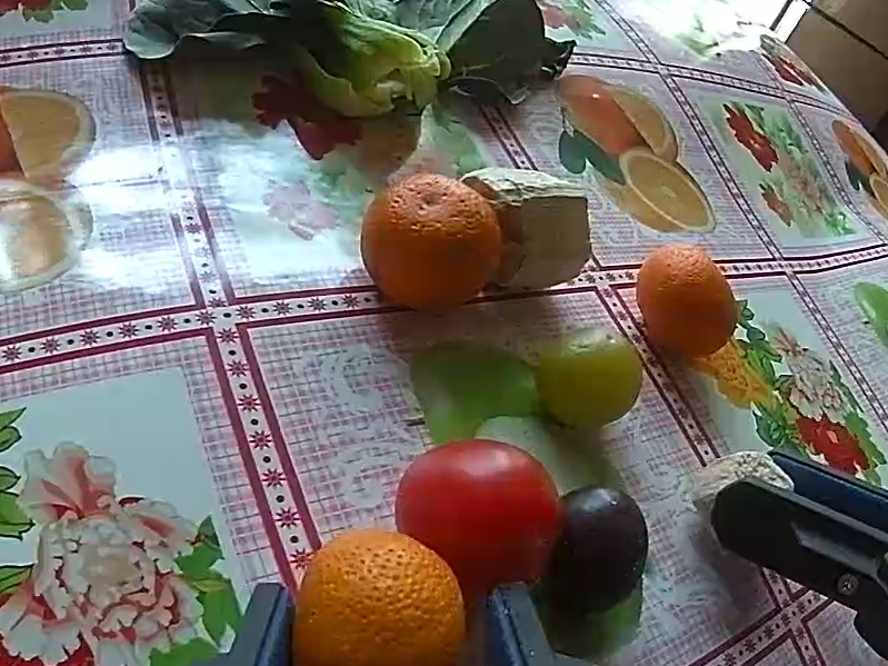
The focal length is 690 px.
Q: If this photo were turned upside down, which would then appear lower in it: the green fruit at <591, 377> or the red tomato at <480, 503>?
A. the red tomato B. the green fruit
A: B
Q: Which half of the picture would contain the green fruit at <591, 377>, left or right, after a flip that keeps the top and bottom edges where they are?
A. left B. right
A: A
